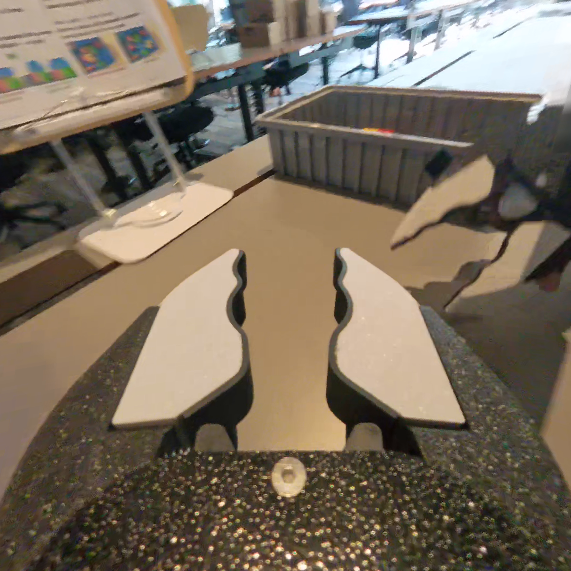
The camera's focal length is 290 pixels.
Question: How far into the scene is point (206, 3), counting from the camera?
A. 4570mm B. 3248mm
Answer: B

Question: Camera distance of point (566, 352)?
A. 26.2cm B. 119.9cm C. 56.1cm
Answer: A

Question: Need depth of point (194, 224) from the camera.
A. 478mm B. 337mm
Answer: A

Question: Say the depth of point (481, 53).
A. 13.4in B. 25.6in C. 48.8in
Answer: C

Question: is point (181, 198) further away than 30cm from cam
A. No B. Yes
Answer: B

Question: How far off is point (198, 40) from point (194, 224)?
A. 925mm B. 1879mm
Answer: B

